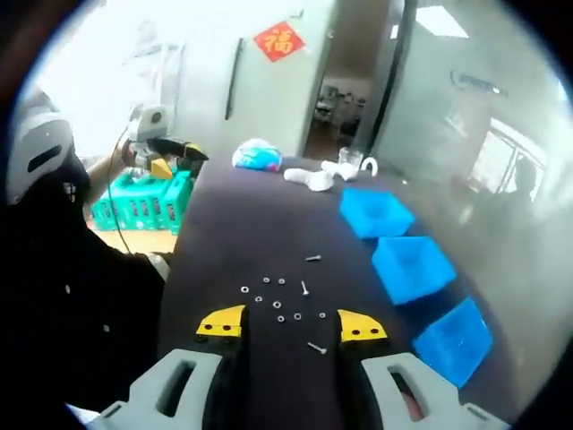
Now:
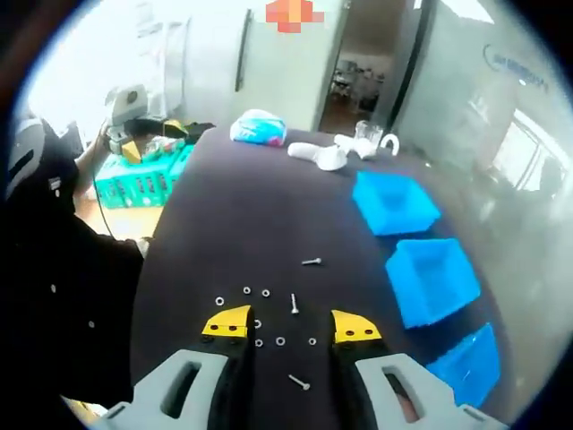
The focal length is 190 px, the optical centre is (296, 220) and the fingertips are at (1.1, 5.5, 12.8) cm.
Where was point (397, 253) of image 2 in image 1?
[379, 248]
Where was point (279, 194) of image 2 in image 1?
[279, 211]
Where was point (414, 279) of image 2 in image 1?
[398, 269]
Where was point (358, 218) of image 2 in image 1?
[346, 226]
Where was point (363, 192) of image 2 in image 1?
[349, 205]
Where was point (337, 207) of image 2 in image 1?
[327, 219]
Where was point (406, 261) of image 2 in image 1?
[388, 254]
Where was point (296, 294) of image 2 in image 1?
[305, 283]
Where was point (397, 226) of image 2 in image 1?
[379, 230]
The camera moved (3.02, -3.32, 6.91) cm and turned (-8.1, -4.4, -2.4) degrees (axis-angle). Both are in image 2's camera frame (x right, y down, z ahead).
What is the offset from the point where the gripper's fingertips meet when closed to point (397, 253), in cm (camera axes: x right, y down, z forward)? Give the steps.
In image 1: (379, 248)
Lens distortion: large, but it has little effect on this depth
With the camera's turn undone = (379, 248) rotated by (8.1, 4.4, 2.4) degrees = (395, 225)
Disparity in y = 225 - 253 = -28 px
Pixels from centre = 225 - 220 = 5 px
Depth = (focal length * move down - pixels from centre * move ahead) / disparity = (190 * (-3.32) - 5 * 6.91) / (-28) = (-630.8 - 34.55) / (-28) = -665.35 / (-28) = 23.8 cm
Right of the camera ~ 14.2 cm
Down from the camera ~ 4.5 cm
Offset = (right, down, depth) - fingertips = (14.2, 4.5, 23.8) - (1.1, 5.5, 12.8) = (13.1, -1.0, 11.0) cm
Between the fingers? no
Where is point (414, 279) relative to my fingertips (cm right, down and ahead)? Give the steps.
In image 1: (398, 269)
Lens distortion: too large to triangulate
Depth by eye ~ 19.2 cm
Right of the camera ~ 14.6 cm
Down from the camera ~ 7.2 cm
Offset = (right, down, depth) - fingertips = (14.6, 7.2, 19.2) - (1.1, 5.5, 12.8) = (13.5, 1.7, 6.4) cm
Between the fingers? no
